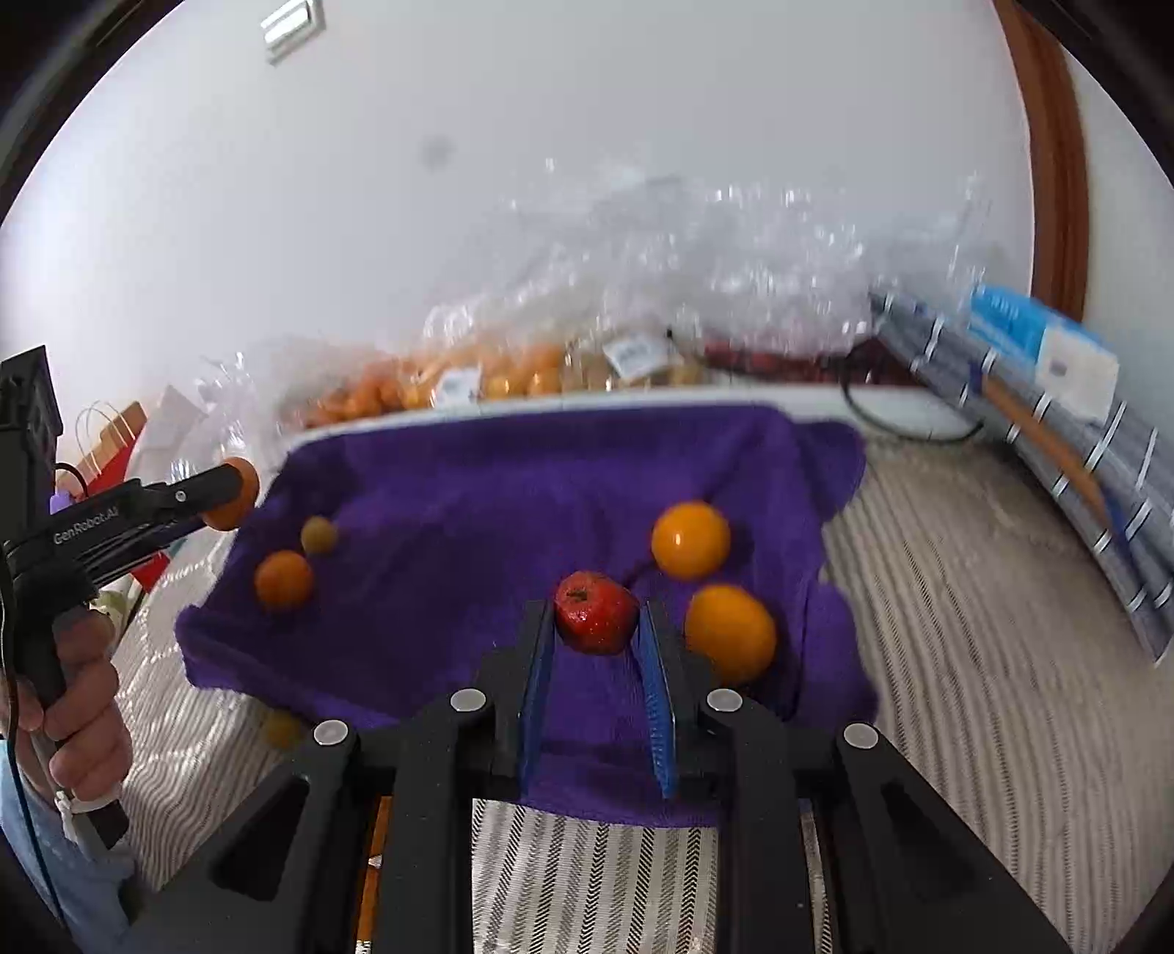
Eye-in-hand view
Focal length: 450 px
Input: which direction does the greenish fruit at pixel (318, 534) need to be dragged to reach the small red apple, right or left?
Output: right
Input: Does the small red apple stay within the width that fits between gripper fingers opened to 0.05 metres? Reply YES or NO.
Output: YES
Input: does moving the towel at pixel (476, 485) to the small red apple mean bringing it closer to the camera or farther from the camera?
Output: closer
